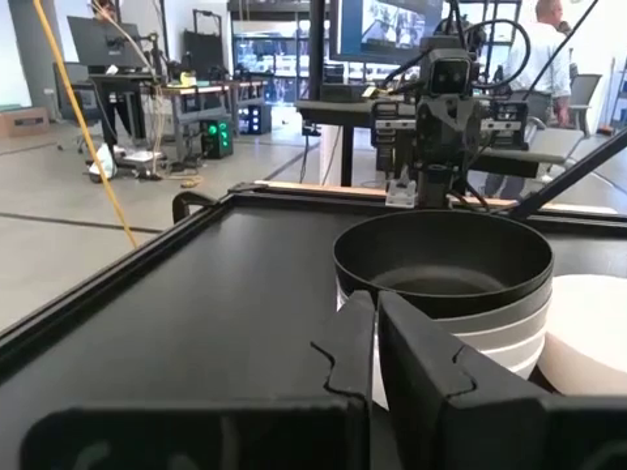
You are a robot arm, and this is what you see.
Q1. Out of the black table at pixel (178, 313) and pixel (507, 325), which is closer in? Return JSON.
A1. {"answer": "pixel (507, 325)"}

